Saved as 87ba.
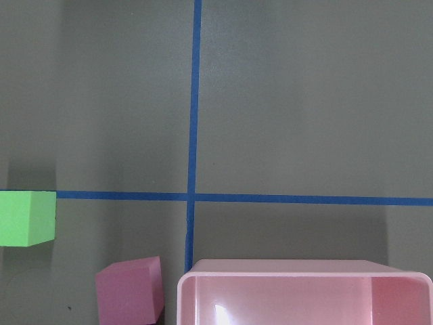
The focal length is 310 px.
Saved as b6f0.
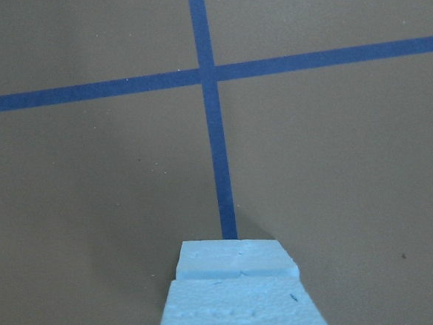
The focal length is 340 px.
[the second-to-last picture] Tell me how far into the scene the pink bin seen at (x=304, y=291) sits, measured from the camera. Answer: 397 mm
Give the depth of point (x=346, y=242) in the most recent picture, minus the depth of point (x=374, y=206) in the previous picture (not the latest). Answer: -184 mm
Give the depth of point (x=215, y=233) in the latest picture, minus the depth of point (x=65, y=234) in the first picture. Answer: -182 mm
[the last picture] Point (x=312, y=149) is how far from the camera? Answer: 222 mm
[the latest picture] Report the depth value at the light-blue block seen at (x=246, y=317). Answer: 120 mm
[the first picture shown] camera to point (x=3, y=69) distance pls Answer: 423 mm
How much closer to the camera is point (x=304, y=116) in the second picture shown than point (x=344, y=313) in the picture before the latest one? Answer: 173 mm
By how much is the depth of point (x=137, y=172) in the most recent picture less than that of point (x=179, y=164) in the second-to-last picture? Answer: 193 mm
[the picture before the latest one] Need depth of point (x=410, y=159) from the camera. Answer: 414 mm
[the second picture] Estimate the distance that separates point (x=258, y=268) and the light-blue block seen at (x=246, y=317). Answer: 47 mm
